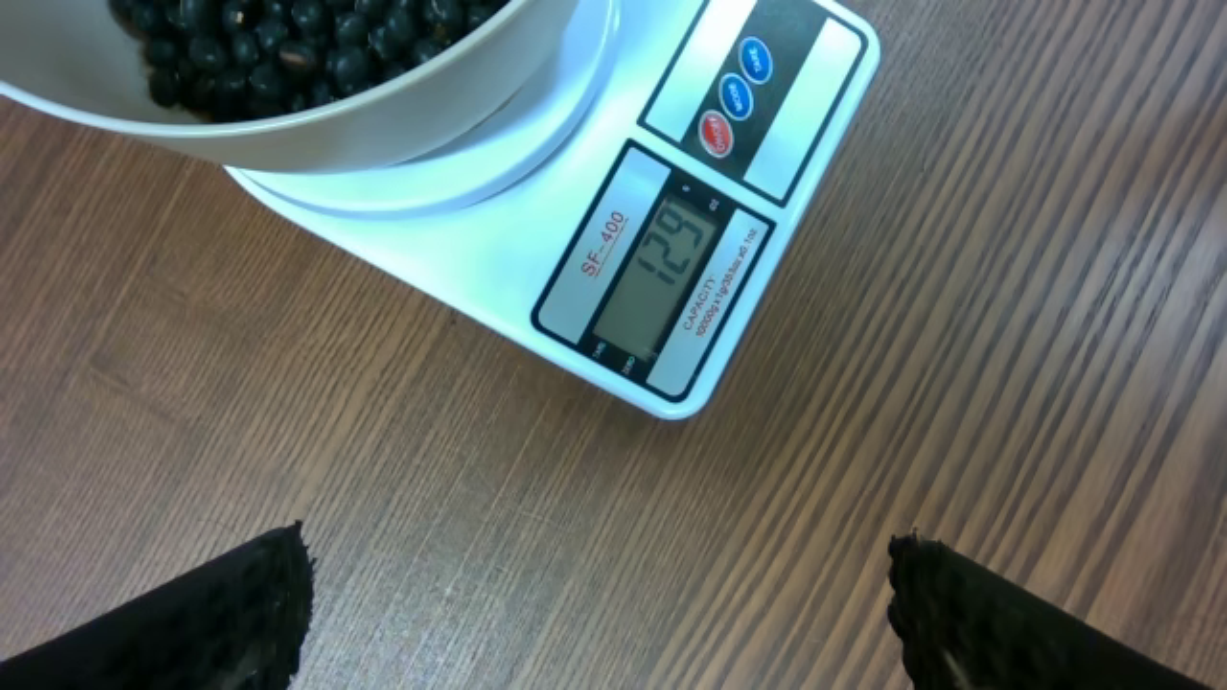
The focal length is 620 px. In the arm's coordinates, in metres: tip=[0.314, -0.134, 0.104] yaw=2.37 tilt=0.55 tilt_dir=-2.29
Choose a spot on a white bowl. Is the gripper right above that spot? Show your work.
White bowl: at (73, 69)
Going straight down, the gripper lands at: (623, 478)
Offset right in the image: about -0.131 m
Offset up in the image: about 0.103 m
Image right, in the arm's axes = (cos(yaw), sin(yaw)) = (cos(2.37), sin(2.37)) = (-0.717, 0.697)
Image up, in the arm's axes = (-sin(yaw), cos(yaw)) = (-0.697, -0.717)
Move = offset right * image right + offset up * image up = -0.131 * (-0.717, 0.697) + 0.103 * (-0.697, -0.717) = (0.022, -0.165) m
New position = tip + move = (0.314, -0.134) + (0.022, -0.165) = (0.336, -0.299) m
Length of the move = sqrt(0.022^2 + (-0.165)^2) = 0.166 m
Lined up (within 0.02 m)? 0.166 >= 0.02, so no
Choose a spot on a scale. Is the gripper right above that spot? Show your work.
Scale: at (595, 221)
Going straight down, the gripper lands at: (623, 478)
Offset right in the image: about -0.009 m
Offset up in the image: about 0.083 m
Image right, in the arm's axes = (cos(yaw), sin(yaw)) = (cos(2.37), sin(2.37)) = (-0.717, 0.697)
Image up, in the arm's axes = (-sin(yaw), cos(yaw)) = (-0.697, -0.717)
Move = offset right * image right + offset up * image up = -0.009 * (-0.717, 0.697) + 0.083 * (-0.697, -0.717) = (-0.051, -0.066) m
New position = tip + move = (0.314, -0.134) + (-0.051, -0.066) = (0.263, -0.200) m
Length of the move = sqrt((-0.051)^2 + (-0.066)^2) = 0.083 m
Lined up (within 0.02 m)? 0.083 >= 0.02, so no
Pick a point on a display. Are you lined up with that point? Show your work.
Display: at (666, 259)
Going straight down, the gripper lands at: (623, 478)
Offset right in the image: about 0.014 m
Offset up in the image: about 0.072 m
Image right, in the arm's axes = (cos(yaw), sin(yaw)) = (cos(2.37), sin(2.37)) = (-0.717, 0.697)
Image up, in the arm's axes = (-sin(yaw), cos(yaw)) = (-0.697, -0.717)
Move = offset right * image right + offset up * image up = 0.014 * (-0.717, 0.697) + 0.072 * (-0.697, -0.717) = (-0.060, -0.042) m
New position = tip + move = (0.314, -0.134) + (-0.060, -0.042) = (0.254, -0.176) m
Length of the move = sqrt((-0.060)^2 + (-0.042)^2) = 0.073 m
Lined up (within 0.02 m)? 0.073 >= 0.02, so no
